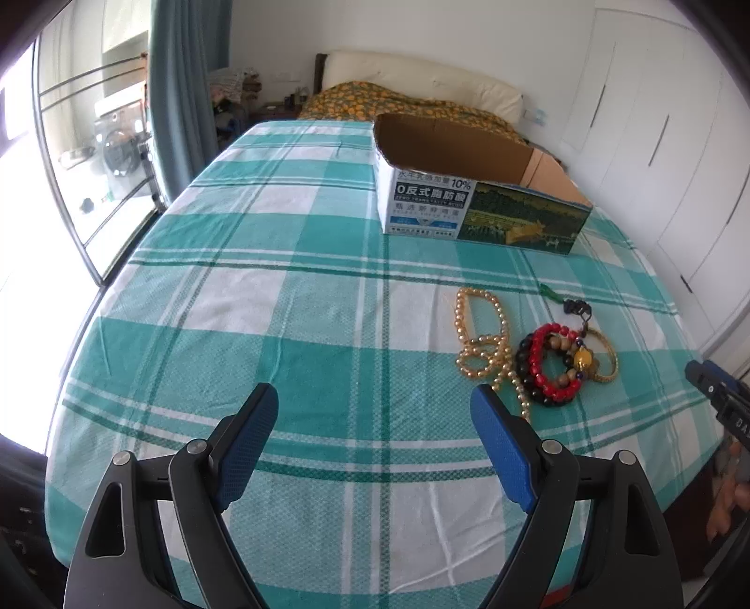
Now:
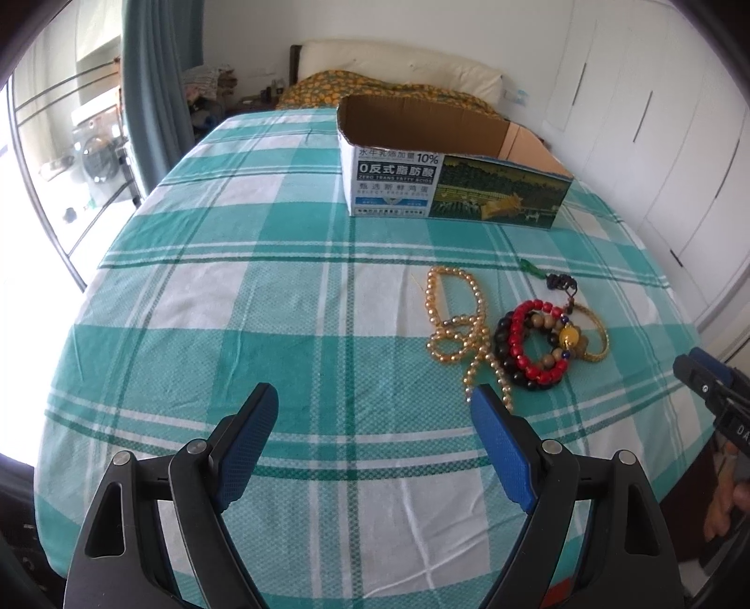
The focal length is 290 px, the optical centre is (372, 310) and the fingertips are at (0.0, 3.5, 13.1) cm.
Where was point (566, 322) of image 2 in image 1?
[581, 345]
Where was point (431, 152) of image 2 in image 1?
[465, 179]
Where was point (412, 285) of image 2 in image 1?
[442, 304]
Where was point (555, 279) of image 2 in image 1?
[571, 304]
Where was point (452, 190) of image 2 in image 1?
[480, 215]
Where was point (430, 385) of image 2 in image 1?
[458, 398]
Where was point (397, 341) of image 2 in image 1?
[429, 356]
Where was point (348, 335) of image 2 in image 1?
[384, 348]
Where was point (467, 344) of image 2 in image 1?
[492, 362]
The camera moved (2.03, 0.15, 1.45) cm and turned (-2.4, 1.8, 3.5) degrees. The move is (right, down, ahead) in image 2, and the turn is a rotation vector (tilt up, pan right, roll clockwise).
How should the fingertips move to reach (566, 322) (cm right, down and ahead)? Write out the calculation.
Same point in image 1: (581, 345)
Lens distortion: too large to triangulate
Depth by eye ≈ 19.6 cm
Right of the camera ≈ 15.7 cm
Down from the camera ≈ 1.0 cm
Offset = (right, down, depth) - fingertips = (15.7, 1.0, 19.6) - (0.0, 3.5, 13.1) = (15.7, -2.5, 6.5) cm
Between the fingers? no
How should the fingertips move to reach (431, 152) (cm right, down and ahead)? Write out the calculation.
Same point in image 1: (465, 179)
Lens distortion: too large to triangulate
Depth by eye ≈ 23.8 cm
Right of the camera ≈ 5.5 cm
Down from the camera ≈ -14.7 cm
Offset = (right, down, depth) - fingertips = (5.5, -14.7, 23.8) - (0.0, 3.5, 13.1) = (5.5, -18.2, 10.7) cm
Between the fingers? no
